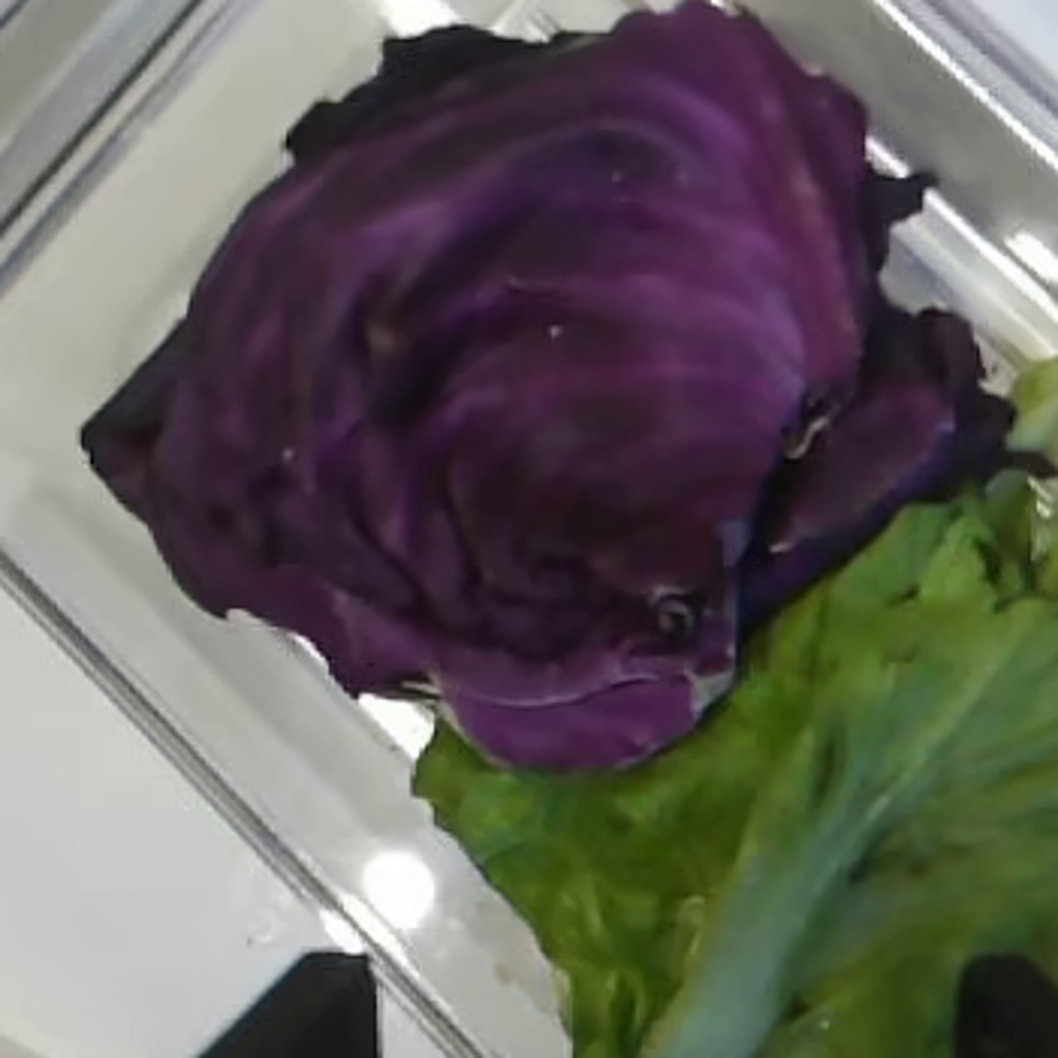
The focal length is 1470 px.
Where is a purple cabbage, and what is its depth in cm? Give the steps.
Pixel: (547, 378)
Edges: (266, 622), (860, 105)
Apparent size = sqrt((860 - 266)^2 + (622 - 105)^2) = 787 px
Real size: about 10.7 cm
Distance from the camera = focal length * real size / apparent size = 1470 * 10.7 / 787 = 20.0 cm
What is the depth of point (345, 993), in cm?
10.7
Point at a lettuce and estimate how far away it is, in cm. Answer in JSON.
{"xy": [966, 830], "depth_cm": 19.4}
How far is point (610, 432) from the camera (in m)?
0.192
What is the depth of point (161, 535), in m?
0.219
